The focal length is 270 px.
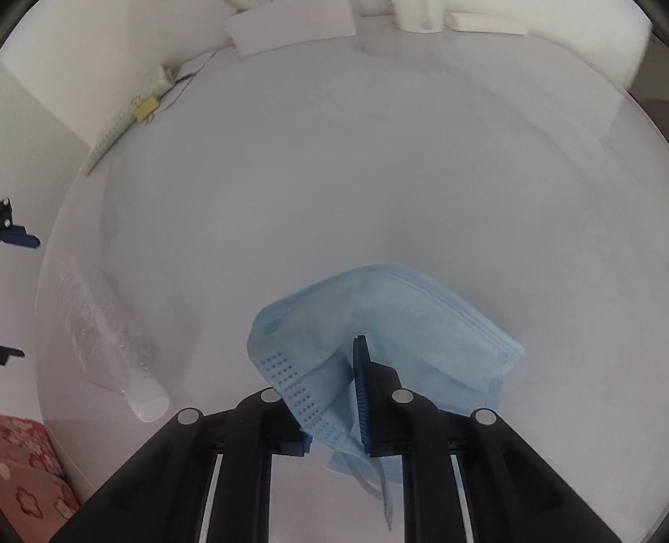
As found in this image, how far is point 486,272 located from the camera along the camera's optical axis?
6.37 inches

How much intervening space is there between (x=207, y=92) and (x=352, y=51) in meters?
0.223

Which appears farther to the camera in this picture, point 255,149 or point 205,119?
point 205,119

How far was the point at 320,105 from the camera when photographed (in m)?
0.242

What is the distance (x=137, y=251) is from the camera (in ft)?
0.816

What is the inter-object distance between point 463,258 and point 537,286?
0.060 metres

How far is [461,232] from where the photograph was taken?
174mm

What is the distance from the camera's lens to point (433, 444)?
63 millimetres

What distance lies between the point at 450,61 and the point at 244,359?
37.8 centimetres

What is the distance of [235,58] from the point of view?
1.120 ft

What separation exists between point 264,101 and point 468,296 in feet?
0.972

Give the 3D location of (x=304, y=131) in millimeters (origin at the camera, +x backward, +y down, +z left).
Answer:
(-234, -133, 29)

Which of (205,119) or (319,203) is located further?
(205,119)

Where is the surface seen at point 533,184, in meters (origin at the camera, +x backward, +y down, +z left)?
(-0.169, -0.072, -0.162)

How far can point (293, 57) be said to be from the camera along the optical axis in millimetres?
293

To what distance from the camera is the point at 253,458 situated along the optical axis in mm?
56

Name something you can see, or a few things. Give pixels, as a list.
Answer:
- face mask (380, 321)
